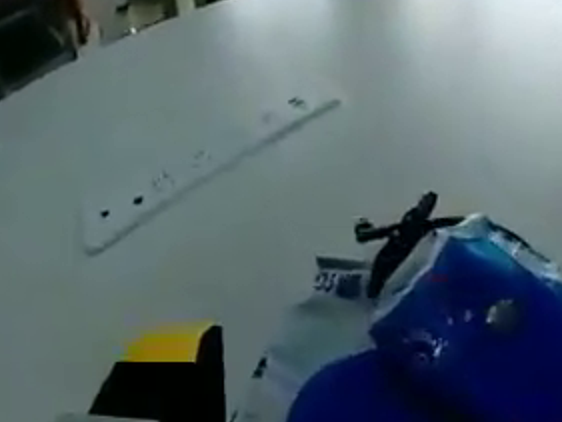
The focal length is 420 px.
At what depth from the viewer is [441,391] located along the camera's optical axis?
16.6 centimetres

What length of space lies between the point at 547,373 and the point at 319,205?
20.4 centimetres

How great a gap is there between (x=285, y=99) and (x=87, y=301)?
0.298 m

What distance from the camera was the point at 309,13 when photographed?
2.348 feet

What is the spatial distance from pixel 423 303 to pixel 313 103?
0.303 metres

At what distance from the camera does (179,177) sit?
1.249 ft

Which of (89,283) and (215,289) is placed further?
(89,283)

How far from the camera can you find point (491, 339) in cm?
16.8

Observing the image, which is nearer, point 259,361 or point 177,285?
point 259,361

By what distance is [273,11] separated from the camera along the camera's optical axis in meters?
0.762

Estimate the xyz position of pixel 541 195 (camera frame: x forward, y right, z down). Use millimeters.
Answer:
(274, 193, -8)

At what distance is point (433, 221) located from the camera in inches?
10.10

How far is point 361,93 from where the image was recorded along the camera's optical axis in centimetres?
44.2

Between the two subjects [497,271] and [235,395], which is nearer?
[497,271]

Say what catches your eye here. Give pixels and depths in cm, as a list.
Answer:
- blue plastic packets [485, 359]: 16.4 cm
- white table [545, 117]: 34.9 cm
- long white strip [205, 173]: 37.8 cm

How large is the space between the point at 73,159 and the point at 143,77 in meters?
0.206

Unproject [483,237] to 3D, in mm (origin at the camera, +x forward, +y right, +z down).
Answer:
(176, 90, 13)

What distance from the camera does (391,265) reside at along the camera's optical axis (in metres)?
0.236
